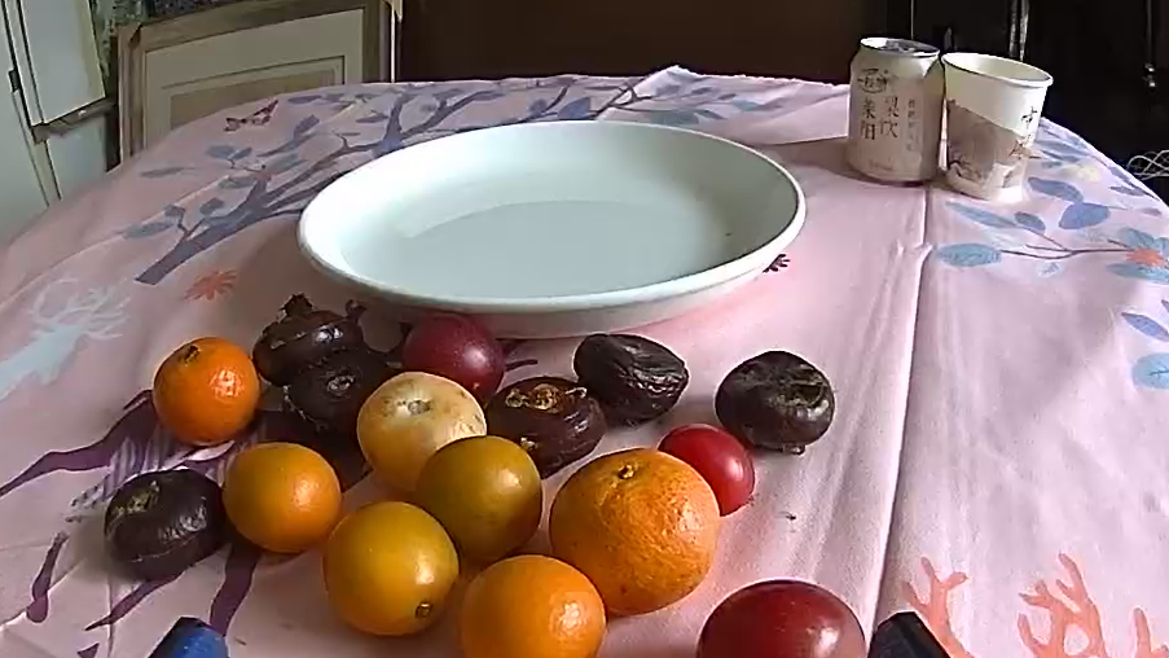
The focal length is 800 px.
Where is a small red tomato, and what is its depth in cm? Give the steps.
Position in the image: (729, 460)
Opposite edges: (682, 426), (750, 498)
Size in the image = √((750 - 682)² + (498 - 426)²) = 99 px
True size ≈ 3.0 cm
Depth = focal length · true size / size in the image = 800 · 3.0 / 99 = 24.2 cm
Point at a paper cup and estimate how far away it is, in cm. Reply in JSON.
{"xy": [996, 99], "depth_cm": 39.8}
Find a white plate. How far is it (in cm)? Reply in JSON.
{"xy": [557, 227], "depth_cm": 42.6}
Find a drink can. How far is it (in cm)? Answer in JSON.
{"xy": [895, 80], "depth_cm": 43.5}
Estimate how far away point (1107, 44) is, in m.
0.902
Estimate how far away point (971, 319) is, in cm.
32.4
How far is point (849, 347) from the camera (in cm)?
31.7
